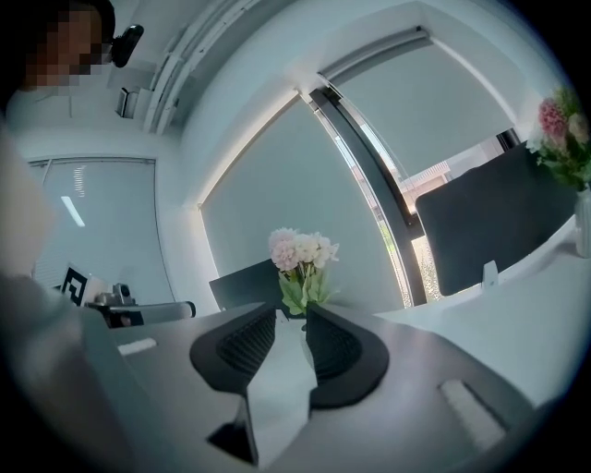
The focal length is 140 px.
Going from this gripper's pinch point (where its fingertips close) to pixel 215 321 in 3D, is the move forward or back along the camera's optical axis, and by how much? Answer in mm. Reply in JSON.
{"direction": "back", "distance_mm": 48}

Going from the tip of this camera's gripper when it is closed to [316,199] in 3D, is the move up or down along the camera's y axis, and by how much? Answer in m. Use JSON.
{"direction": "up", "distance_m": 0.195}

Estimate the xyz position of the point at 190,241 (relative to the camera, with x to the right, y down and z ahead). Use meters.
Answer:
(-0.897, 0.061, 1.041)

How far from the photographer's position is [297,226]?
603 millimetres

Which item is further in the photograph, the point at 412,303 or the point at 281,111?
the point at 281,111

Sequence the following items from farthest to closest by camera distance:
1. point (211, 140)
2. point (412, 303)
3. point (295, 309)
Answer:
1. point (211, 140)
2. point (412, 303)
3. point (295, 309)

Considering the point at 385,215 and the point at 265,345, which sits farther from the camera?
the point at 385,215

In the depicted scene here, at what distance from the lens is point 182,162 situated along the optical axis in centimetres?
108.8

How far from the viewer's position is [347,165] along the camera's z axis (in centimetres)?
46.3

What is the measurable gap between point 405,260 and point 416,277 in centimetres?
9.0

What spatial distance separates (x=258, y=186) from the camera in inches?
27.84

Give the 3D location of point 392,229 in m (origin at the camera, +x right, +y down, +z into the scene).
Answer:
(0.371, -0.019, 0.463)

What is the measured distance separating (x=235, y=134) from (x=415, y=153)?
2.858ft

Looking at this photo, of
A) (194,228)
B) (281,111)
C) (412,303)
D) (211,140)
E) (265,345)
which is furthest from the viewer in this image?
(194,228)

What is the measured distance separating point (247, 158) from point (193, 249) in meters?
0.880

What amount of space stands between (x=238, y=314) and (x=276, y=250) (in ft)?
0.448

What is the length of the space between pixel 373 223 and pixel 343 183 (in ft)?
0.589

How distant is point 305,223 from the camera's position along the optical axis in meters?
0.582

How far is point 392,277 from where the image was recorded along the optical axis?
16.38 inches

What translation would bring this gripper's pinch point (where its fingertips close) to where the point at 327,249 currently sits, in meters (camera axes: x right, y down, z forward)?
(0.059, -0.029, 0.110)

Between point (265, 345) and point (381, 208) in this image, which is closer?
point (265, 345)

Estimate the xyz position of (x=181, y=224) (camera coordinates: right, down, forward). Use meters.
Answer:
(-0.991, -0.092, 1.024)

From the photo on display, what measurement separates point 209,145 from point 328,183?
819mm

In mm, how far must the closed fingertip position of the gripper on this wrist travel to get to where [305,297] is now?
110

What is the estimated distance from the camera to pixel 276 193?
64.6cm

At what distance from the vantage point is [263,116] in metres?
0.621

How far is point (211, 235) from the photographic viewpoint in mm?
1070
